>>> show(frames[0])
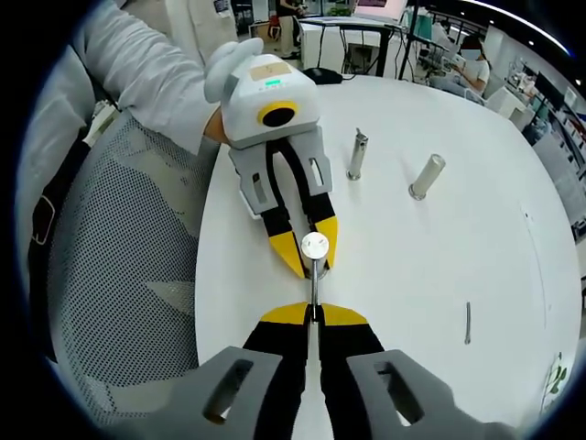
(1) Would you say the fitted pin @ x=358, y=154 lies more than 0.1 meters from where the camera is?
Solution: Yes.
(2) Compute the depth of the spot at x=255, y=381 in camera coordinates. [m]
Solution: 0.041
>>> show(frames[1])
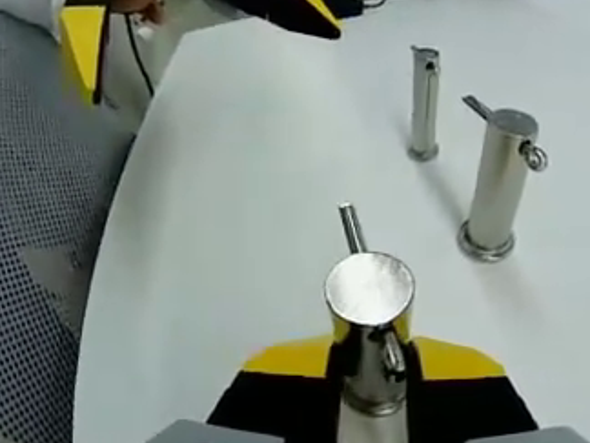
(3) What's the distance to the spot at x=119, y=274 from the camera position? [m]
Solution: 0.182
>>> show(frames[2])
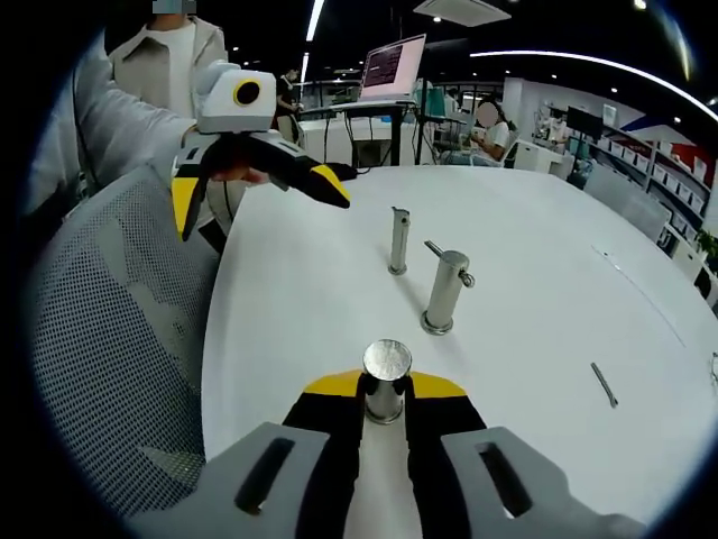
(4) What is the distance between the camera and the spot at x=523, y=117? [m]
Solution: 3.713
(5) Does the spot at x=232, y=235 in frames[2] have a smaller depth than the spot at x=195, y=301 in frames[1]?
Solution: No.
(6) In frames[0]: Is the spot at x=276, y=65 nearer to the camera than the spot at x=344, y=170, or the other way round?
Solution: spot at x=276, y=65
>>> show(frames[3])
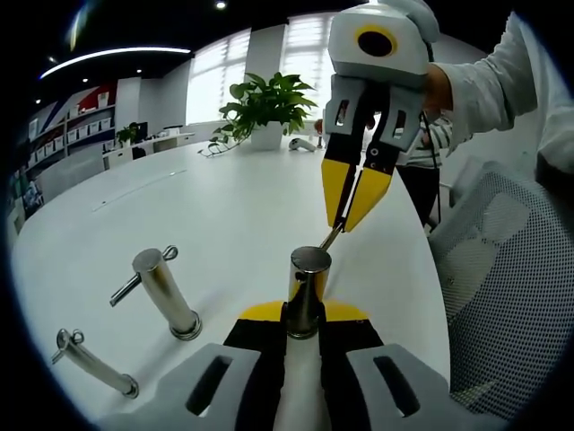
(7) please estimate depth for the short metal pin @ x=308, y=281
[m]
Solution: 0.086
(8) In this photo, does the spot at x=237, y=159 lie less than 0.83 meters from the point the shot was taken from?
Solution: Yes.
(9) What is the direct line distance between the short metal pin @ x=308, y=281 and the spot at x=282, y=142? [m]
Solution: 1.111
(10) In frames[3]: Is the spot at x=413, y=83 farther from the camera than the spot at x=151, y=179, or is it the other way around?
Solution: spot at x=151, y=179
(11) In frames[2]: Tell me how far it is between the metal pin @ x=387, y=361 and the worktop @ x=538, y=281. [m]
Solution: 0.224
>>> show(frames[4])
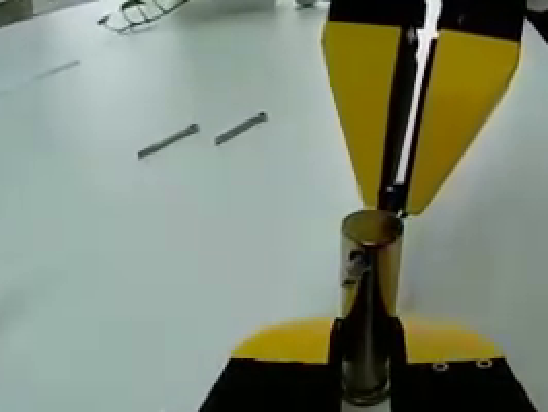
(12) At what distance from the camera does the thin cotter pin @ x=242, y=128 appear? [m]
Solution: 0.296
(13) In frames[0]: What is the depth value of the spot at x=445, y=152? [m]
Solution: 0.266
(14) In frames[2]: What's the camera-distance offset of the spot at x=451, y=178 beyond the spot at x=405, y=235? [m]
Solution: 0.303
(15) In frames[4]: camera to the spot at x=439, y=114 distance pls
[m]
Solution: 0.110
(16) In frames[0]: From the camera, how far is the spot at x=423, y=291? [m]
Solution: 0.168
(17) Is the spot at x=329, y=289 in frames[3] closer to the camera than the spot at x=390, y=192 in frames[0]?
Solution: Yes.
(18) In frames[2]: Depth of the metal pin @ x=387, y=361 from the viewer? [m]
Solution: 0.101
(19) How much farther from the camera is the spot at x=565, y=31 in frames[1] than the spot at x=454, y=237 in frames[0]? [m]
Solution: 0.151
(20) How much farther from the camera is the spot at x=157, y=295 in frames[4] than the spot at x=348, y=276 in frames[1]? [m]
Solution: 0.083
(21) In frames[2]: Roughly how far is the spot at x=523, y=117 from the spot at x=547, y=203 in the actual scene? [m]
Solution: 5.480
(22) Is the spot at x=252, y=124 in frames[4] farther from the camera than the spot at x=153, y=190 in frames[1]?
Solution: Yes.
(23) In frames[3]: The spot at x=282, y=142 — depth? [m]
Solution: 1.075
